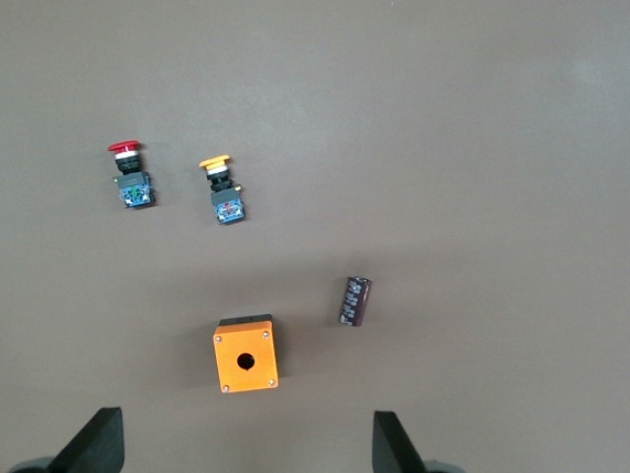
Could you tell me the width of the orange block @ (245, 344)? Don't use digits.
Seven centimetres
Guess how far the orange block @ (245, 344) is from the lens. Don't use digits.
Fifty-two centimetres
